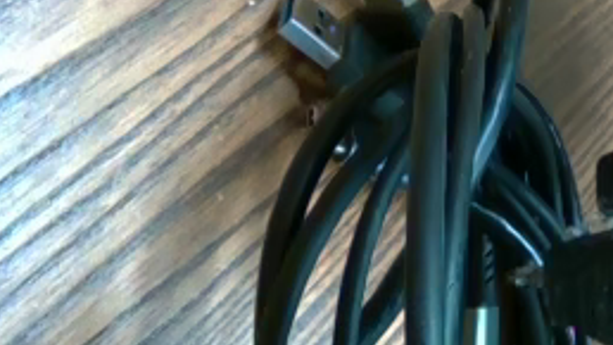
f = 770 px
Q: distance camera pixel (438, 48)
(in inches)
A: 4.1in
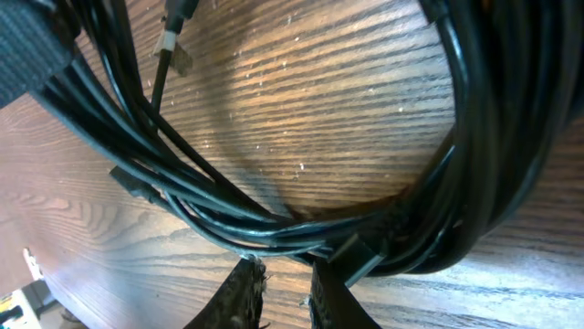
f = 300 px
Q: distance camera pixel (178, 182)
(in inches)
A: 4.2in
